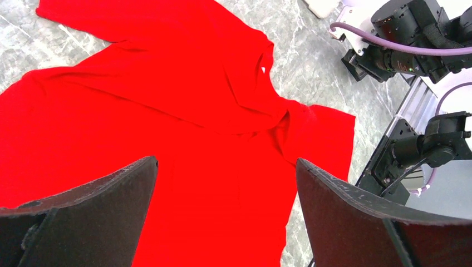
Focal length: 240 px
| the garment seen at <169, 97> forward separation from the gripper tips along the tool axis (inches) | 8 |
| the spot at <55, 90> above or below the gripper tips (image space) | above |
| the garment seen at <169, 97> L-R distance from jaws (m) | 0.10 left |
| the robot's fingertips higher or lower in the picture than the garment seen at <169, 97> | lower |
